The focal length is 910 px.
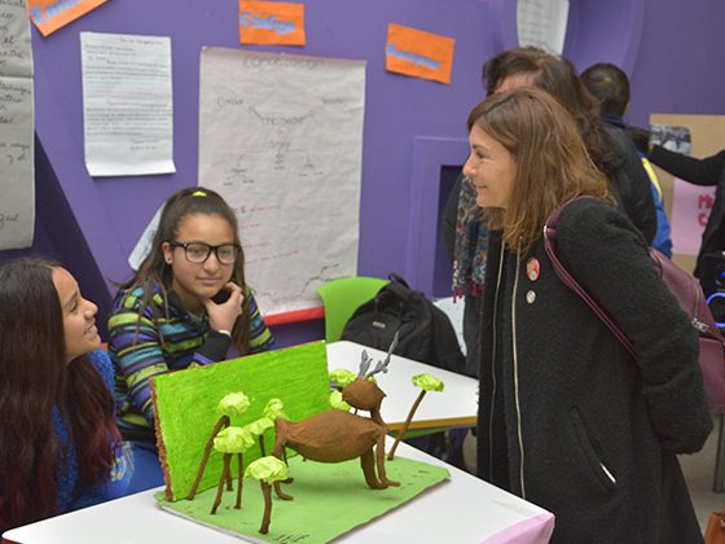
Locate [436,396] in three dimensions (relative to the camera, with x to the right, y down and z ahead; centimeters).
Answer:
(21, 35, 253)

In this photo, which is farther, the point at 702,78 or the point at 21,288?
the point at 702,78

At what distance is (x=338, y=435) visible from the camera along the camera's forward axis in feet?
5.09

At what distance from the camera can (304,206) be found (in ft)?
11.5

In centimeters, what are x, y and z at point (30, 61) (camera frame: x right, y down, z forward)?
(-95, -60, 261)

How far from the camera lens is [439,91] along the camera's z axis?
3.90 meters

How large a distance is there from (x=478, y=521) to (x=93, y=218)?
172 cm

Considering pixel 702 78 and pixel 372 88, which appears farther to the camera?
pixel 702 78

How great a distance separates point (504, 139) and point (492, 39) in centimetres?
243

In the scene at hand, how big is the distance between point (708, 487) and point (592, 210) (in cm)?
284

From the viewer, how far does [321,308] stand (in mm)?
3616

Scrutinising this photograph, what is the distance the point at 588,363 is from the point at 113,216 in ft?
5.65

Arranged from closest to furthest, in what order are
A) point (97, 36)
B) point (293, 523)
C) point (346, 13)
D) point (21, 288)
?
point (293, 523)
point (21, 288)
point (97, 36)
point (346, 13)

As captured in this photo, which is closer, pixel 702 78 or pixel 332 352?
pixel 332 352

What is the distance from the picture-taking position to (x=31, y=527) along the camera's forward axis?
1.48m

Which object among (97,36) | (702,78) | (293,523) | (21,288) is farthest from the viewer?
(702,78)

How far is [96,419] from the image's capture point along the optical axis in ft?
6.20

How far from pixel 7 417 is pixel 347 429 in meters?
0.64

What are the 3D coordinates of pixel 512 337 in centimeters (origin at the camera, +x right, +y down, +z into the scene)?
(30, 13, 181)

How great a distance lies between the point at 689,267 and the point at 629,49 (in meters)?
1.15

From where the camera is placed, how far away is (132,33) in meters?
2.88

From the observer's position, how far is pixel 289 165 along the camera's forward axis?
3.42 meters

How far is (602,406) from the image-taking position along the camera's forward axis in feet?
5.73
